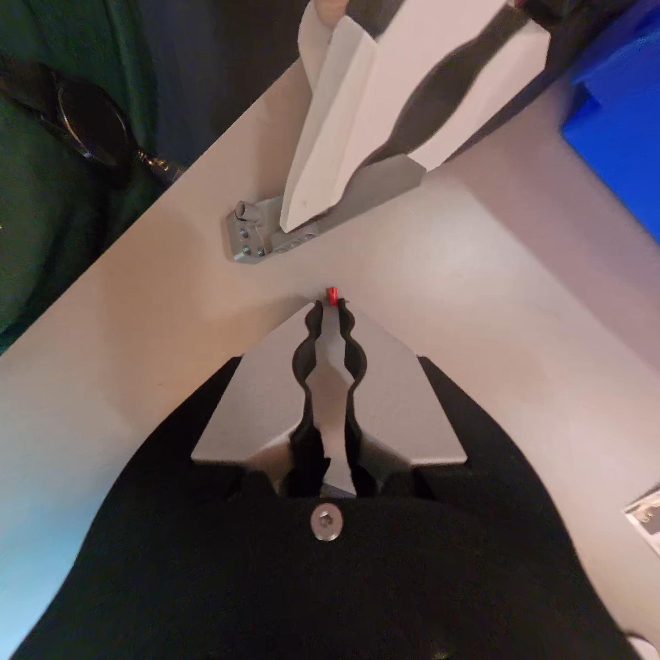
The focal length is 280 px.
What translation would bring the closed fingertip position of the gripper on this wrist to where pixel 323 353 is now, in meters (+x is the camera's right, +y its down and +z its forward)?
(-0.004, 0.029, 0.010)

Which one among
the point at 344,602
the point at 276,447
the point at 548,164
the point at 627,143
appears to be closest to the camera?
the point at 344,602

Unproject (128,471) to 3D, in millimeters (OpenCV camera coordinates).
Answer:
(-44, 31, 61)

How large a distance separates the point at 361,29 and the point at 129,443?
226 millimetres

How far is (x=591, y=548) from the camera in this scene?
19.8cm

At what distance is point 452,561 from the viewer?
1.76 inches

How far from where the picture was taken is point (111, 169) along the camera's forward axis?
0.115m

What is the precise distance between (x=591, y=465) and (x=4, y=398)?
37.1cm

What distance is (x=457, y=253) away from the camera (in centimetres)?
14.9

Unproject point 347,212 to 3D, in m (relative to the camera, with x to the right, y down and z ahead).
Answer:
(0.007, -0.047, 0.111)

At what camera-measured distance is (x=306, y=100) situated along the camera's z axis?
13.1 centimetres

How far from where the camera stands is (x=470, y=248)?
5.83 inches

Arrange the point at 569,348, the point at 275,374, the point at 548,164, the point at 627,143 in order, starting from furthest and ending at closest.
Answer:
1. the point at 569,348
2. the point at 548,164
3. the point at 627,143
4. the point at 275,374

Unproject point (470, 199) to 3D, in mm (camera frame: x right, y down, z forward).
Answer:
(72, -67, 142)

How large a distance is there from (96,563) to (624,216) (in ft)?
0.778

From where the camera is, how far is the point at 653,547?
0.197 meters

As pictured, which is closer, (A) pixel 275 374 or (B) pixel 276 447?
(B) pixel 276 447

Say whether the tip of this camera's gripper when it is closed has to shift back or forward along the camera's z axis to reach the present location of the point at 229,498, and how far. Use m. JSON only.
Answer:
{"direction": "back", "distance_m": 0.095}

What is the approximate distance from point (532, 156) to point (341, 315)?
0.408 ft

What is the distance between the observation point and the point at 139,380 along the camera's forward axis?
0.543ft

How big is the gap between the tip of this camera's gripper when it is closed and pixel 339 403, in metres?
0.063

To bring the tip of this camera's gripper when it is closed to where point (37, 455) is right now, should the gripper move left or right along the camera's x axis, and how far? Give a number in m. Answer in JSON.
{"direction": "left", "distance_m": 0.187}

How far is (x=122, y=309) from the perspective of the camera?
155mm

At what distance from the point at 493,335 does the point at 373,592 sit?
15.2cm

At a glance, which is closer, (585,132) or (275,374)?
(275,374)

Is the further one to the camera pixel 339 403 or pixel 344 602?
pixel 339 403

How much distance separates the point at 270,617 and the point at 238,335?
0.133 m
